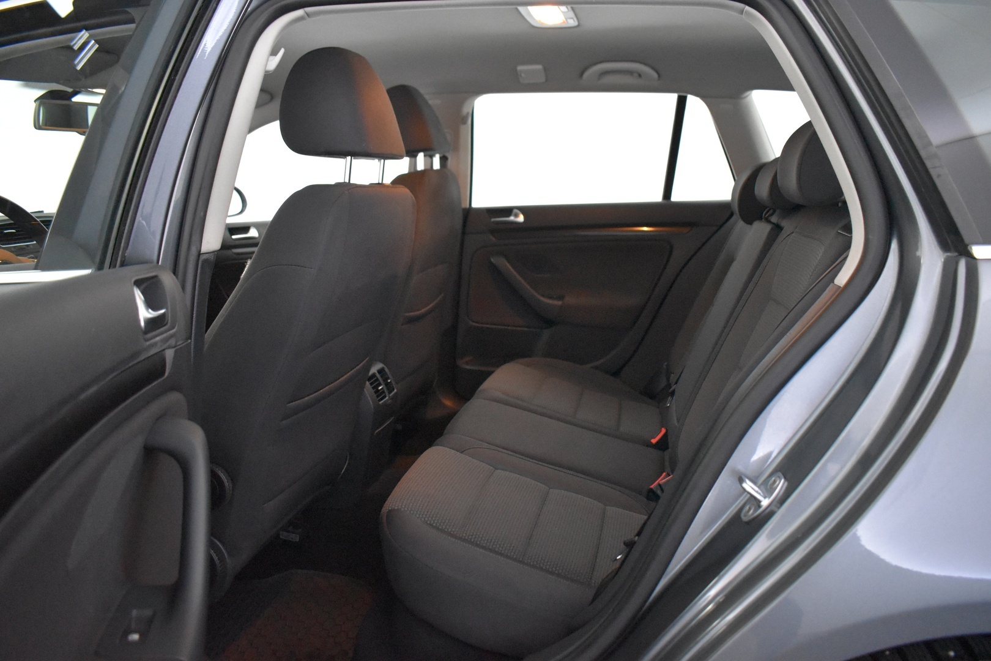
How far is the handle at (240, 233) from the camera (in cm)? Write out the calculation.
Edges: (227, 233), (258, 231)
Physical span ≈ 10.8 cm
Apparent span = √((258 − 227)² + (233 − 231)²) = 31 px
Focal length ≈ 740 px
Distance = focal length × physical span ÷ apparent span = 740 × 10.8 ÷ 31 = 257.8 cm
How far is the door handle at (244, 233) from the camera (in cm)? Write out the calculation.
Edges: (228, 233), (257, 231)
Physical span ≈ 10.4 cm
Apparent span = √((257 − 228)² + (233 − 231)²) = 29 px
Distance = focal length × physical span ÷ apparent span = 740 × 10.4 ÷ 29 = 265.4 cm
